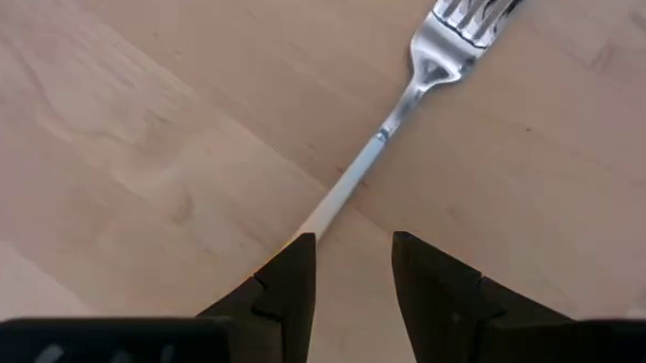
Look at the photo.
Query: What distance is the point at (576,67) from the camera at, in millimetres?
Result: 132
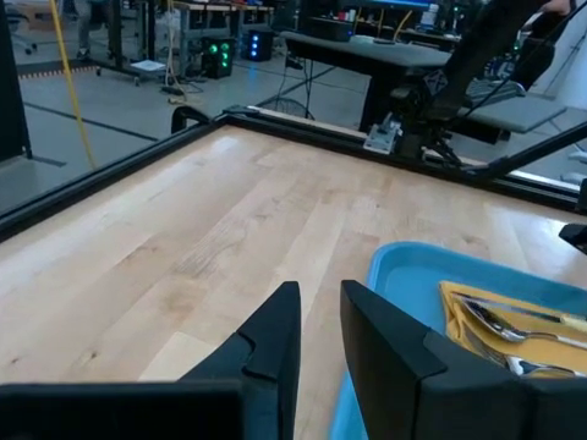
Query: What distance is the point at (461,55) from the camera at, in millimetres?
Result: 625
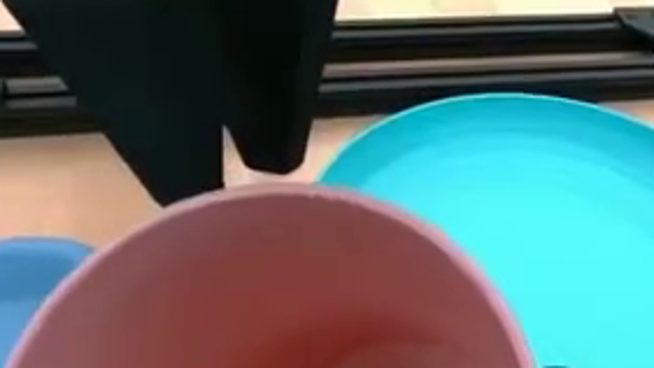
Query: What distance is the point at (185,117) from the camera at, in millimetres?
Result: 117
